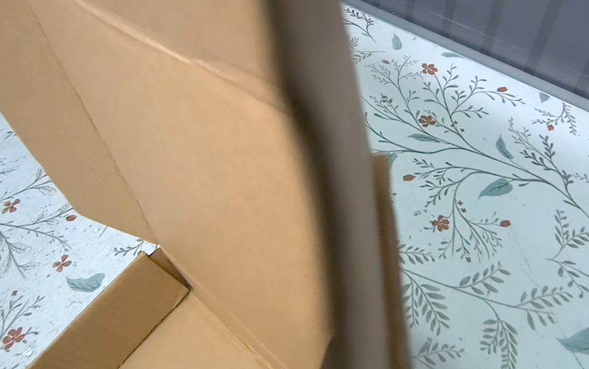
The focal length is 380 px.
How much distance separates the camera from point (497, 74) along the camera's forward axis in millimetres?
377

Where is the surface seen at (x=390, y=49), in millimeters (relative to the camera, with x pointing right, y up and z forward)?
(112, 147, 422)

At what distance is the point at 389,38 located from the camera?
0.433 meters

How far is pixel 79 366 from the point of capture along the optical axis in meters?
0.244

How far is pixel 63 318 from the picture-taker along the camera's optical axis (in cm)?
30.4

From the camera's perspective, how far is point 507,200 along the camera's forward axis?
0.296 m

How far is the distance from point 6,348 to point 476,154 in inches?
14.66

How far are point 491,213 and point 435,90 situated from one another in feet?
0.468

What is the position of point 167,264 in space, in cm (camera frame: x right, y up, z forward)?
(-7.4, -4.3, 25.5)

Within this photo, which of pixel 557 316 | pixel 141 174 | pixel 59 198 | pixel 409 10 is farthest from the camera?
pixel 409 10

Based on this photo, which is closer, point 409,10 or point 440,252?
point 440,252

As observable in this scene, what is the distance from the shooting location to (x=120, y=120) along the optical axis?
5.81 inches

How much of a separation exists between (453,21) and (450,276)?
311 mm

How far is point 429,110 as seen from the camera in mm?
362

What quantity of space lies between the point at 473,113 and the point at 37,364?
0.360m

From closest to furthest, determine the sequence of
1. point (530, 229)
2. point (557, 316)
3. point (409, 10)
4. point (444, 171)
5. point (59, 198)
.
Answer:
point (557, 316) → point (530, 229) → point (444, 171) → point (59, 198) → point (409, 10)

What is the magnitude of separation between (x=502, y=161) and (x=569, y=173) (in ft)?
0.185

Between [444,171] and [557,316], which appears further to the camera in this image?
[444,171]

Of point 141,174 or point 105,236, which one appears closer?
point 141,174

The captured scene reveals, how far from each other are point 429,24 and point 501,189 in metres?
0.258

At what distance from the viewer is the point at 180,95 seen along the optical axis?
0.091 m

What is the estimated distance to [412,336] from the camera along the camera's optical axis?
0.841 feet

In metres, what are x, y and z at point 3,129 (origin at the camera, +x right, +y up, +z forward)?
(-0.282, 0.054, 0.426)
